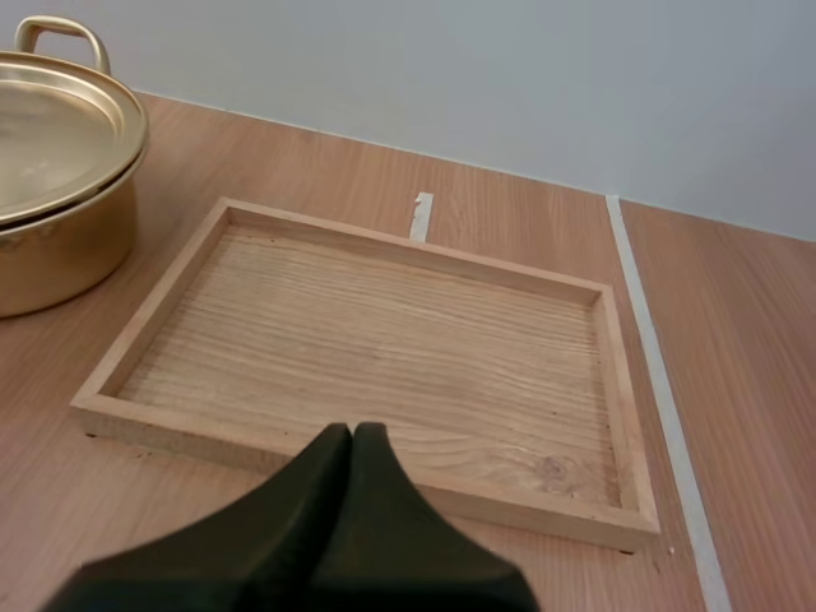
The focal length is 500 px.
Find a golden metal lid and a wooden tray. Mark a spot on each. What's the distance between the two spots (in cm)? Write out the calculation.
Golden metal lid: pixel (72, 124), depth ≈ 26.9 cm
Wooden tray: pixel (287, 324), depth ≈ 27.8 cm
Difference across the image ≈ 16.1 cm
Depth difference = 27.8 − 26.9 = 0.9 cm
Straight-line distance = √(difference across the image² + depth difference²) = √(16.1² + 0.9²) = 16.1 cm
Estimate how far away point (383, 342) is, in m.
0.28
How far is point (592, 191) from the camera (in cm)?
44.7
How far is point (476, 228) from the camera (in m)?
0.38
